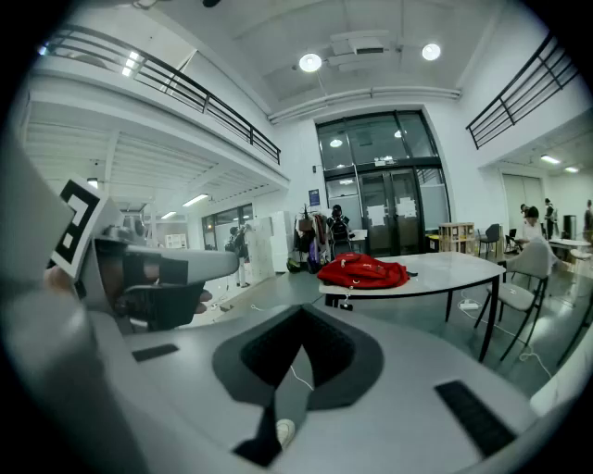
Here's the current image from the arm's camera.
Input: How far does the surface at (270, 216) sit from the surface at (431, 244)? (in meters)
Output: around 4.484 meters
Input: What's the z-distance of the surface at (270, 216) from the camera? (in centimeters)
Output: around 385.6 centimeters
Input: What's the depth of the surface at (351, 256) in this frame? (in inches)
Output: around 32.5 inches
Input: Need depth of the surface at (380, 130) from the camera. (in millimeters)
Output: around 3286 millimeters
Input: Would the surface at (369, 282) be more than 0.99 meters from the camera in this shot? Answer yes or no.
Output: no
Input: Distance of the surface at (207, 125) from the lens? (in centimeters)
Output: around 145.5 centimeters
